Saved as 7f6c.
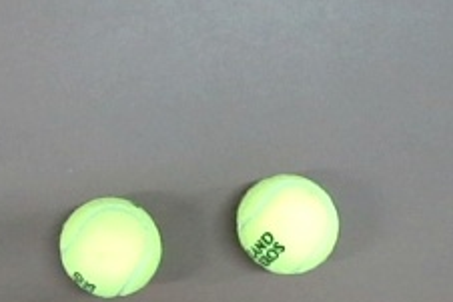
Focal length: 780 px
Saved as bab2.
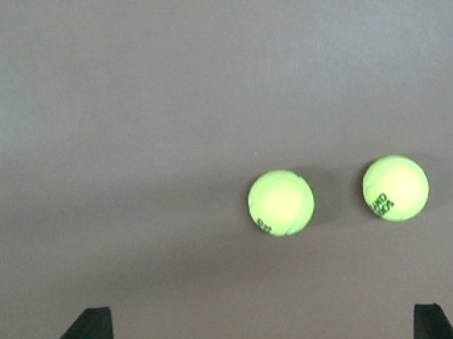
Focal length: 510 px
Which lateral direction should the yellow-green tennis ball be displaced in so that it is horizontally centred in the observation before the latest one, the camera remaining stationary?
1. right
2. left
1.
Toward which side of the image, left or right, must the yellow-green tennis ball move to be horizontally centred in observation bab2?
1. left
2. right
1.
